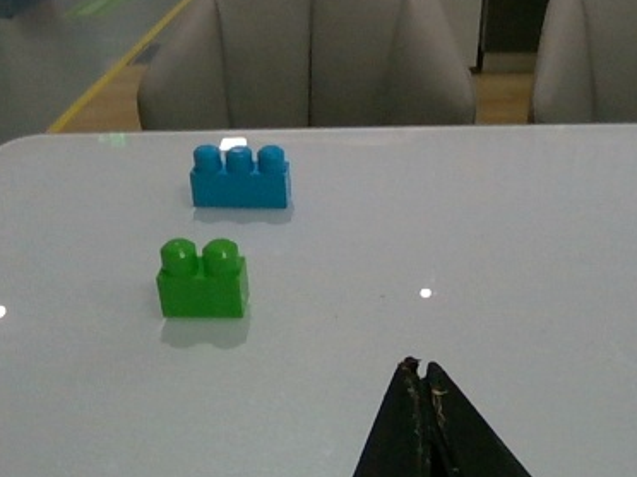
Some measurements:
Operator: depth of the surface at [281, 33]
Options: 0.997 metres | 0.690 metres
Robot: 0.997 metres
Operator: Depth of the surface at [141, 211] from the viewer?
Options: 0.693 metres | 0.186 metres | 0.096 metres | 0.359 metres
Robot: 0.693 metres
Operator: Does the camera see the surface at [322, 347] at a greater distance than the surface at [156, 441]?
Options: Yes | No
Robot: Yes
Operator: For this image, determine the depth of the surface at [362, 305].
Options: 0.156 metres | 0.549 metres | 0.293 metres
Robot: 0.549 metres
